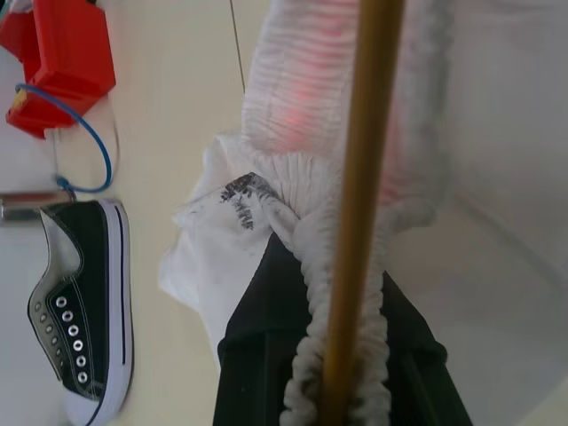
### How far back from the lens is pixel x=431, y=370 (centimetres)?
Roughly 6.2 centimetres from the viewpoint.

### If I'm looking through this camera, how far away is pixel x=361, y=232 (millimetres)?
It's roughly 67 millimetres from the lens.

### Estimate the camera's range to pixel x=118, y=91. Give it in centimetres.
It's about 40.5 centimetres away.

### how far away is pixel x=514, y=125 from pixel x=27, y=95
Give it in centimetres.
roughly 44.6 centimetres

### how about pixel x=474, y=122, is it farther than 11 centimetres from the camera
yes

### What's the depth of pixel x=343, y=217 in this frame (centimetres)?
The camera is 6.7 centimetres from pixel x=343, y=217.

